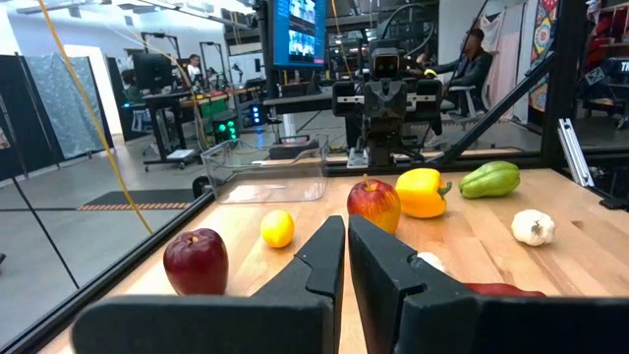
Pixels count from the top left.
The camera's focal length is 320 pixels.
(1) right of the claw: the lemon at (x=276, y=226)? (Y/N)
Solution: N
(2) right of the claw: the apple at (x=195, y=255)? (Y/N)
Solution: N
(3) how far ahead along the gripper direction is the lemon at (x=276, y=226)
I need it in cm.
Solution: 31.8 cm
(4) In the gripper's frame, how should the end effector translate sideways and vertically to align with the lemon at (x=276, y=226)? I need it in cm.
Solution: left: 7.0 cm / down: 16.7 cm
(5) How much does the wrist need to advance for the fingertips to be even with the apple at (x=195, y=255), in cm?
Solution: 19.8 cm
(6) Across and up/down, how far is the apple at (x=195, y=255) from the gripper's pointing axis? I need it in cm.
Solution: left: 14.2 cm / down: 13.8 cm
